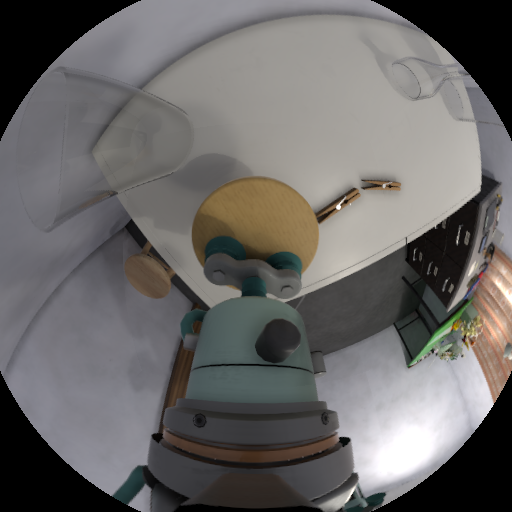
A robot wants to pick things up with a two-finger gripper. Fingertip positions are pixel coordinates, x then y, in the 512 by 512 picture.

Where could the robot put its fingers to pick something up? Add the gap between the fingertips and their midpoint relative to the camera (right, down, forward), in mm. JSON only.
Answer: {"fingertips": [[380, 196], [381, 172]], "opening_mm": 35, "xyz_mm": [176, -100, 177]}

